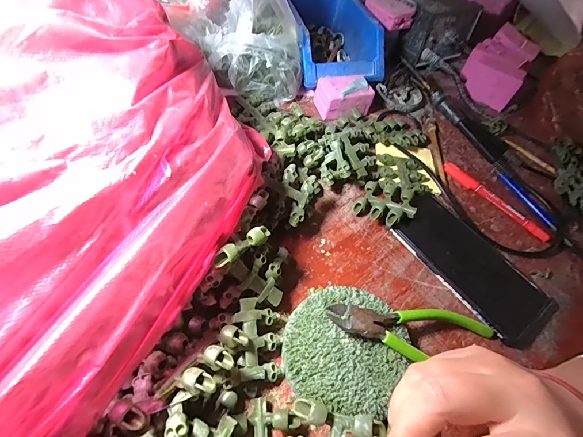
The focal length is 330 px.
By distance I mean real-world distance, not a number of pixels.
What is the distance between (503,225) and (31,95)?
0.450 m

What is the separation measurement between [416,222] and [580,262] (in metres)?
0.191

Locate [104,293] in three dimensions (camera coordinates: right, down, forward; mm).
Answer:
(-99, 40, 174)

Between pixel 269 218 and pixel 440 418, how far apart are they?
206mm

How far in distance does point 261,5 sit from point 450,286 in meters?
0.404

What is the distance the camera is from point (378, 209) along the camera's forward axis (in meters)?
0.346

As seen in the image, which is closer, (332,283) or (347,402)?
(347,402)

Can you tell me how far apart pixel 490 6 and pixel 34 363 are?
832 mm

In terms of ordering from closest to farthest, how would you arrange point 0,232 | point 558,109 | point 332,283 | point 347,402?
point 0,232 < point 347,402 < point 332,283 < point 558,109

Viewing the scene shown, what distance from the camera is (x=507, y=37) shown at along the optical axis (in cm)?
53.1

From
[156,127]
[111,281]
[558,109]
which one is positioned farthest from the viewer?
[558,109]

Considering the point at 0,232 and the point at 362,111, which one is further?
the point at 362,111

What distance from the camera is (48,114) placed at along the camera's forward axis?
192mm

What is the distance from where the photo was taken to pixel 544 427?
14.8 cm

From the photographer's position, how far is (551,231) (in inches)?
15.05

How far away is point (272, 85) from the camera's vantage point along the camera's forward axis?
1.420 ft

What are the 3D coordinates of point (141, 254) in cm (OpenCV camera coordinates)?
(-8.6, 2.1, 18.8)

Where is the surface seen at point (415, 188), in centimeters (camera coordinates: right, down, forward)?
(14.4, -3.5, 38.2)

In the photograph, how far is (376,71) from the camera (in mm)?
468

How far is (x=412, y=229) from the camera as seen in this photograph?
13.84 inches

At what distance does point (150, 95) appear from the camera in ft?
0.722

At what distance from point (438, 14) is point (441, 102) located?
14.6 cm

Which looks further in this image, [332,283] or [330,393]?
[332,283]
